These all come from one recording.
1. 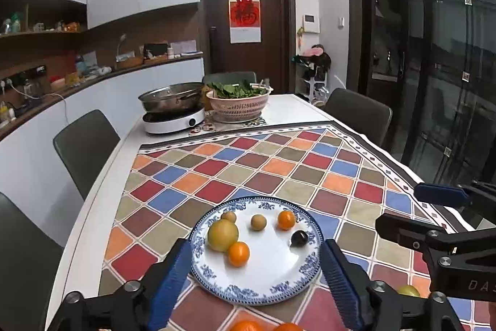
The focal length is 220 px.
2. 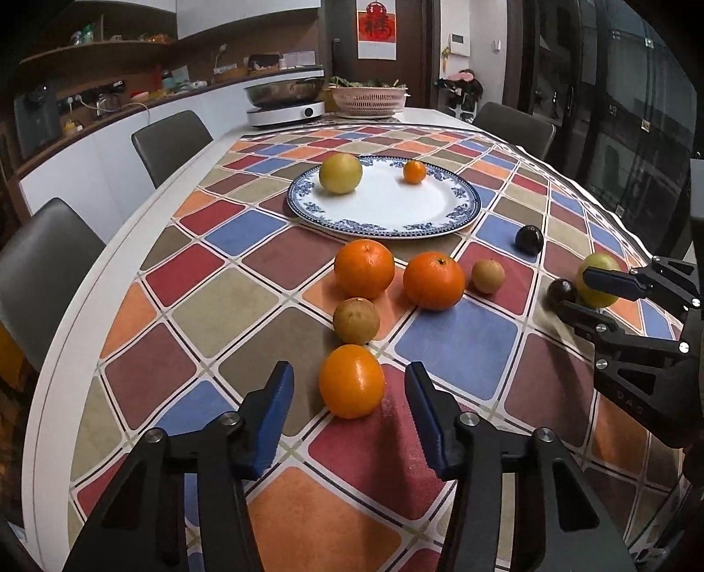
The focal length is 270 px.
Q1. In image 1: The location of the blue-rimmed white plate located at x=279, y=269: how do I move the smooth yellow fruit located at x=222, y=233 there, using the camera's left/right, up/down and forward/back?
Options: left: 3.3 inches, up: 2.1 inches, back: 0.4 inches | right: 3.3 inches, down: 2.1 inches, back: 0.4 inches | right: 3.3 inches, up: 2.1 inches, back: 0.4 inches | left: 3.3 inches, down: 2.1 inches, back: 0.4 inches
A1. right: 3.3 inches, down: 2.1 inches, back: 0.4 inches

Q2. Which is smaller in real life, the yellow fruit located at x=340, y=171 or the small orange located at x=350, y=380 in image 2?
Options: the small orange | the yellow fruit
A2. the small orange

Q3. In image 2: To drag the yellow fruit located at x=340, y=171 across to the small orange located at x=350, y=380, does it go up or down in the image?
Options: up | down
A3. down

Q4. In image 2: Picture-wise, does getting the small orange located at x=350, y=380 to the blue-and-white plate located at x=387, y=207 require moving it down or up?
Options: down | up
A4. up

